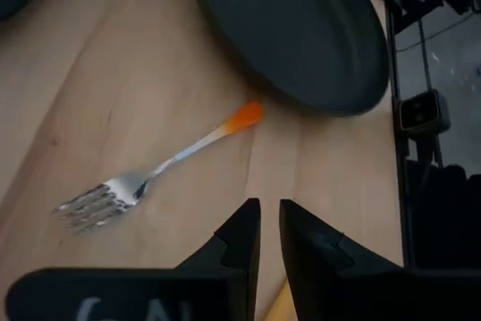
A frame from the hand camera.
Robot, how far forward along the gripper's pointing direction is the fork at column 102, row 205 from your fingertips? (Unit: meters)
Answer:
Around 0.059 meters
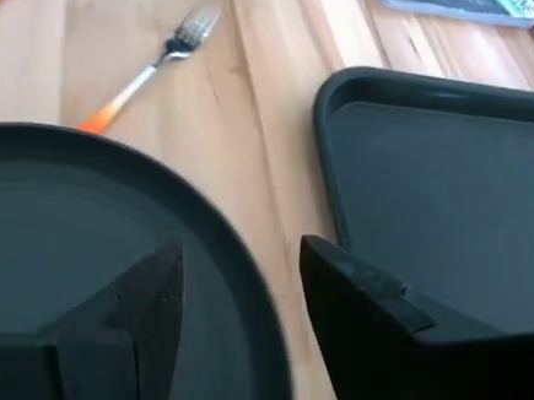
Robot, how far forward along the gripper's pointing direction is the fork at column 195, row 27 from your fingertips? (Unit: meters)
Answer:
Around 0.248 meters
